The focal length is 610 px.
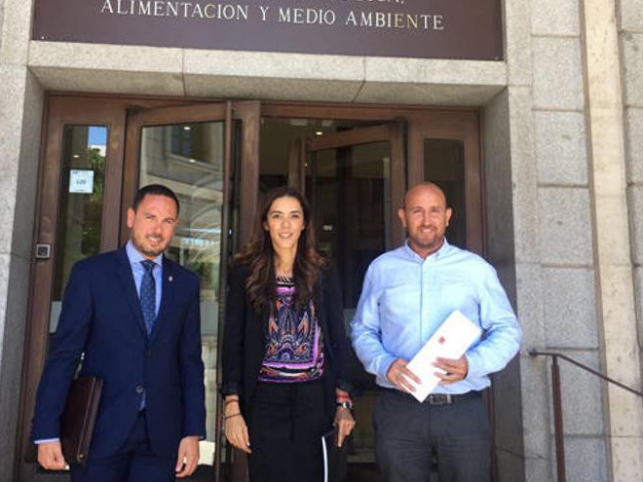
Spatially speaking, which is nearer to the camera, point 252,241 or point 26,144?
point 252,241

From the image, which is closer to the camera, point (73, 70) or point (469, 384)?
point (469, 384)

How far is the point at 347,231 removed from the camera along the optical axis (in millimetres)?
5608

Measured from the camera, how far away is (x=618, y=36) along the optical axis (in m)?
4.81

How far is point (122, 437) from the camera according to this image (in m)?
2.64

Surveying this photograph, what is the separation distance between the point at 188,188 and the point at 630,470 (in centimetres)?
384

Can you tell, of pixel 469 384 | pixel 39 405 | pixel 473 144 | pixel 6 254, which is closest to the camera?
pixel 39 405

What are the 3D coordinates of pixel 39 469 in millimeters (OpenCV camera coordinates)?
(-2064, 1676, 4375)

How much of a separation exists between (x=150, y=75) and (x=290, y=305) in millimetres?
2382

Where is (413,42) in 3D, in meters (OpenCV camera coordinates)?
(0.71, -1.53, 4.74)

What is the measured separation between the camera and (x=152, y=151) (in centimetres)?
488

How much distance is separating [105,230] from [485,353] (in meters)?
3.03

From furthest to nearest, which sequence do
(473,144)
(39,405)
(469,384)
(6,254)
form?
1. (473,144)
2. (6,254)
3. (469,384)
4. (39,405)

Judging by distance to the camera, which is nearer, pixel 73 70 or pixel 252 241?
pixel 252 241

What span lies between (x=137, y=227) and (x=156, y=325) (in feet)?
1.61

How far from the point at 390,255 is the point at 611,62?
2.69 m

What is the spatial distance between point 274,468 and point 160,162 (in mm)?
2873

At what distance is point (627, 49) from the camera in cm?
476

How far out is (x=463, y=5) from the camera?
488cm

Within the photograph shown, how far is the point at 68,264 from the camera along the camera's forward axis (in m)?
4.65

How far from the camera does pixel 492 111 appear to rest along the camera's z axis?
4957 mm

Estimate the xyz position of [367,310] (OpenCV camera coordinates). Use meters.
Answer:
(0.25, 0.37, 3.31)

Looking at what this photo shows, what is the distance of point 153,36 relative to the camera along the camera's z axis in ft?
14.7
